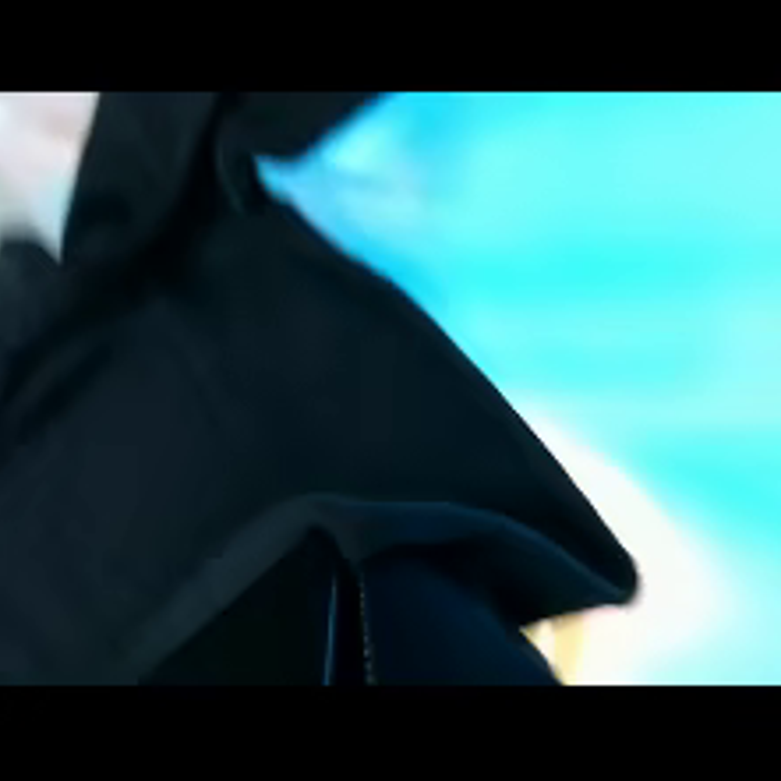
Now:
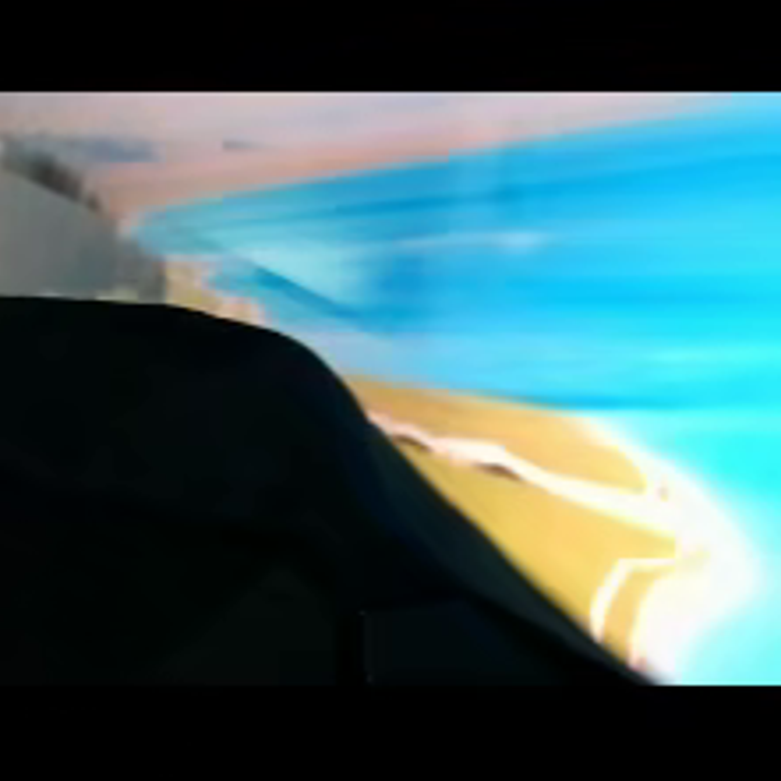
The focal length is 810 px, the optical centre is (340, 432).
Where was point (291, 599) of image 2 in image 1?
on the gripper
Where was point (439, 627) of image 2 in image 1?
on the gripper
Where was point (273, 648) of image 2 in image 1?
on the gripper
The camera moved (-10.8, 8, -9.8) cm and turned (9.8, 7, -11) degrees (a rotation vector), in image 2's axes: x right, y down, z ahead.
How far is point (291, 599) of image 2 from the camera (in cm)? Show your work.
In image 1: it moves with the camera, so can't triangulate
Depth ≈ 14.8 cm
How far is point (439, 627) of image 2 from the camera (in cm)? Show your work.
In image 1: it moves with the camera, so can't triangulate
Depth ≈ 13.7 cm
